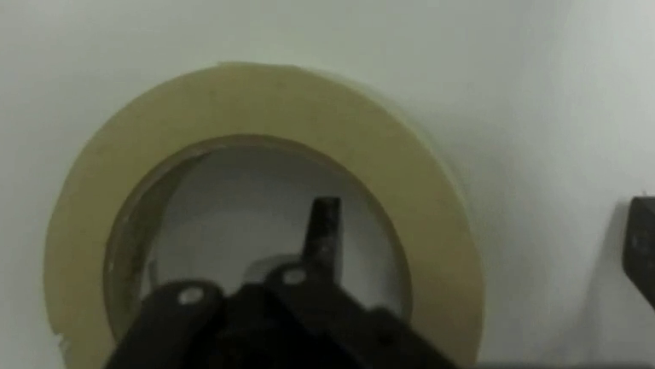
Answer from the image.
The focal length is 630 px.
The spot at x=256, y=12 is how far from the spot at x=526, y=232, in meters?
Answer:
About 0.093 m.
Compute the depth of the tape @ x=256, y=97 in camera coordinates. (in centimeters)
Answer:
About 14.3 cm.
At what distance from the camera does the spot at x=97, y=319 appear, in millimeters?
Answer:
About 169 mm.
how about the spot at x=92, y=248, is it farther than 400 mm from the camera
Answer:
Nope.
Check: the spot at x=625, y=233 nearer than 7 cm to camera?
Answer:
Nope.
